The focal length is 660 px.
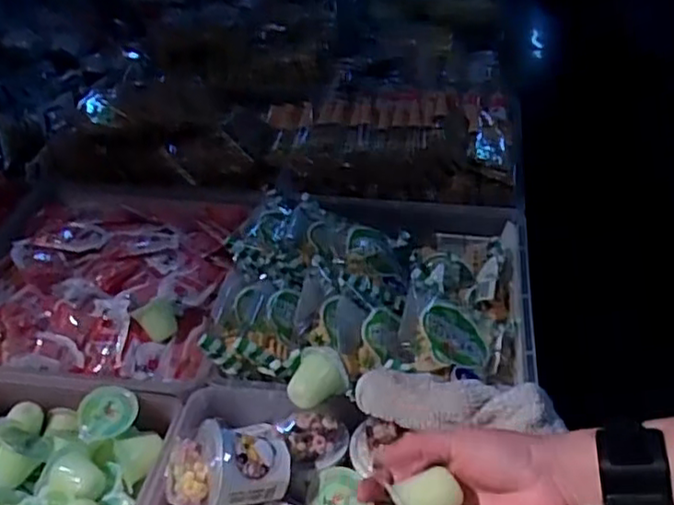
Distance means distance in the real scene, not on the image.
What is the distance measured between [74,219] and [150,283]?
15.7 centimetres

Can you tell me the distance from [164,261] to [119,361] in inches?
5.39

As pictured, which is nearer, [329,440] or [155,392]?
[329,440]

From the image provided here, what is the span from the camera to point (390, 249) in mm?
760

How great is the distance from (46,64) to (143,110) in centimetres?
36.6

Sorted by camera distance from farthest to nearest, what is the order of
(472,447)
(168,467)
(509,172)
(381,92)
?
(381,92), (509,172), (168,467), (472,447)

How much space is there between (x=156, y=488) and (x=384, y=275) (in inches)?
12.30

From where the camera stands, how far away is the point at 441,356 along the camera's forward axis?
0.593 metres

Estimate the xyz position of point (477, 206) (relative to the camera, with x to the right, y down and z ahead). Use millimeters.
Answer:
(167, -54, 790)

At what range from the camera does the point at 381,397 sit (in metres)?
0.518

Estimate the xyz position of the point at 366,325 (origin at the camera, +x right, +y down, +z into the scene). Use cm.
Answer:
(2.7, 6.8, 61.8)

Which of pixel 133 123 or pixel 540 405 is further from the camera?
pixel 133 123

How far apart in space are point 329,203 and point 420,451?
16.96 inches

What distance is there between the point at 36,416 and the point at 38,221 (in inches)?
10.88

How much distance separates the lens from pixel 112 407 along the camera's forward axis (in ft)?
1.895

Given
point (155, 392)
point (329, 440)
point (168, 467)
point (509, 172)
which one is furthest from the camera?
point (509, 172)

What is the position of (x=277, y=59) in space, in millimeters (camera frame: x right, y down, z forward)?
(-100, -325, 1117)

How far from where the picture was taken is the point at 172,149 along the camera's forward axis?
845 millimetres

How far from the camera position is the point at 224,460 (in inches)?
18.60

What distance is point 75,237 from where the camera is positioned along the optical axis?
758 mm

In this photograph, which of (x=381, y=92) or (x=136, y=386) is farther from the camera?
(x=381, y=92)

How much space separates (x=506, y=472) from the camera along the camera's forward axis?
0.395 m

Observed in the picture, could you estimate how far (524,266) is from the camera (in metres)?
0.719
